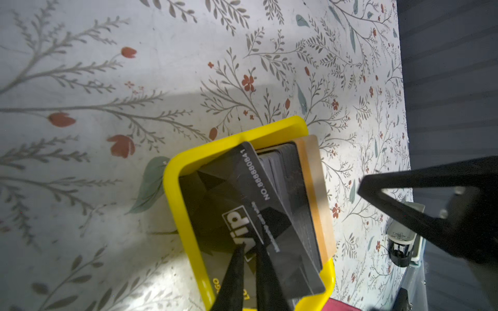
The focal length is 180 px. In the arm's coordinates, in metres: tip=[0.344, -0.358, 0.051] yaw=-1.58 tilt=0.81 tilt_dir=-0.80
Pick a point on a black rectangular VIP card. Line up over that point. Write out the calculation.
Black rectangular VIP card: at (236, 211)
Spot straight below the gripper: (217, 236)
Error right in the picture: about -0.007 m (measured parallel to the ground, though from here the point appears right of the landing spot)
Error up in the picture: about 0.023 m
Picture right, in the arm's axes = (cos(yaw), sin(yaw)) = (cos(-1.58), sin(-1.58)) = (-0.009, -1.000)
Picture up, in the arm's axes = (-sin(yaw), cos(yaw)) = (1.000, -0.009)
Move = error right * picture right + error up * picture up = -0.007 * (-0.009, -1.000) + 0.023 * (1.000, -0.009) = (0.023, 0.007) m
New position = tip + move = (0.344, -0.358) + (0.023, 0.007) = (0.367, -0.351) m
Distance to move = sqrt(0.023^2 + 0.007^2) = 0.024 m
Already lined up (within 0.02 m)? 0.024 >= 0.02, so no
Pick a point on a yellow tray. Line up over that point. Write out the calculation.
Yellow tray: at (282, 128)
Spot straight below the gripper: (217, 236)
Error right in the picture: about 0.022 m
Error up in the picture: about 0.066 m
Picture right, in the arm's axes = (cos(yaw), sin(yaw)) = (cos(-1.58), sin(-1.58)) = (-0.009, -1.000)
Picture up, in the arm's axes = (-sin(yaw), cos(yaw)) = (1.000, -0.009)
Move = error right * picture right + error up * picture up = 0.022 * (-0.009, -1.000) + 0.066 * (1.000, -0.009) = (0.066, -0.023) m
New position = tip + move = (0.344, -0.358) + (0.066, -0.023) = (0.410, -0.381) m
Distance to move = sqrt(0.066^2 + (-0.023)^2) = 0.070 m
Already lined up (within 0.02 m)? 0.070 >= 0.02, so no
